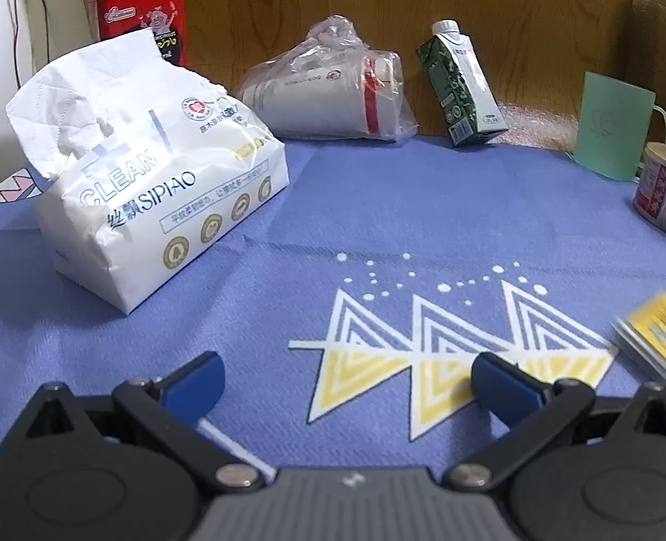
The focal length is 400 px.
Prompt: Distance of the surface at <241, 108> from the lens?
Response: ~0.247 m

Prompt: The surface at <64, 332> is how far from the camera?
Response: ~0.169 m

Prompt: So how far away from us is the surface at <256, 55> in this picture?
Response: ~0.428 m

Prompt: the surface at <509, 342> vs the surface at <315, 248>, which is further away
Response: the surface at <315, 248>

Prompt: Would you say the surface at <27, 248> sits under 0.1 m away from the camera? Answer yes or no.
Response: no

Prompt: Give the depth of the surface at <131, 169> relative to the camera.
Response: ~0.178 m

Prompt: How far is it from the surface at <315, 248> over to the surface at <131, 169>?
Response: ~0.110 m

